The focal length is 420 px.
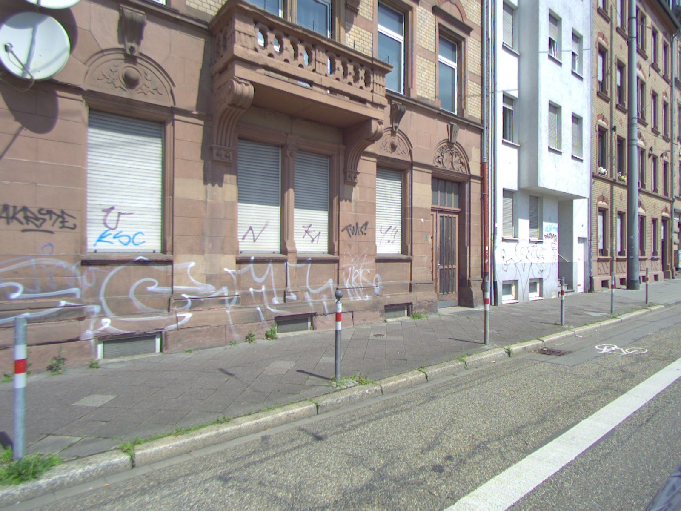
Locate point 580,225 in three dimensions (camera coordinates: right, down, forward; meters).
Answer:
(9.06, -1.09, 15.60)

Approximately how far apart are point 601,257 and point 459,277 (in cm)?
924

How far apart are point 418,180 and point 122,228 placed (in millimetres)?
6311

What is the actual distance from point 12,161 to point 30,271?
4.26ft

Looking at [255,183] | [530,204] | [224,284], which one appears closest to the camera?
[224,284]

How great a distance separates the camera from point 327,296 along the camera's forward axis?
8202mm

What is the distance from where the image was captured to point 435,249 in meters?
10.8

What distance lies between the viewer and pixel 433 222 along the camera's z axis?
10.7 m

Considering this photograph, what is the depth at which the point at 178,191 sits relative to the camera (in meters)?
6.44

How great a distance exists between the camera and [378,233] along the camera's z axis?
9417 mm

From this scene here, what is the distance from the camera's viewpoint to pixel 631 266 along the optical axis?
687 inches

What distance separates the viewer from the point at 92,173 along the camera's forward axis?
5.97 m

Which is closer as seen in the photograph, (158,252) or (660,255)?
(158,252)

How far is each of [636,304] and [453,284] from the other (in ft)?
19.2

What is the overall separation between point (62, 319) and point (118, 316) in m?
0.64

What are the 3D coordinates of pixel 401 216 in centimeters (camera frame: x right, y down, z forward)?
(144, -87, 987)

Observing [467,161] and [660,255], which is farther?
[660,255]

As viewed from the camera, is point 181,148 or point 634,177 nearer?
point 181,148

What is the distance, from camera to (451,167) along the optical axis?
1064cm

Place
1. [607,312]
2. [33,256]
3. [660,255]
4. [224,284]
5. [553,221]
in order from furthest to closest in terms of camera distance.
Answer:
[660,255] > [553,221] > [607,312] > [224,284] > [33,256]

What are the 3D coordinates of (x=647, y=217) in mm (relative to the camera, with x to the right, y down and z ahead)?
(15618, -1864, 20840)

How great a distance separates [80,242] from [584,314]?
34.6 ft

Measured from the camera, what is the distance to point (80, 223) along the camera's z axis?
18.7 ft
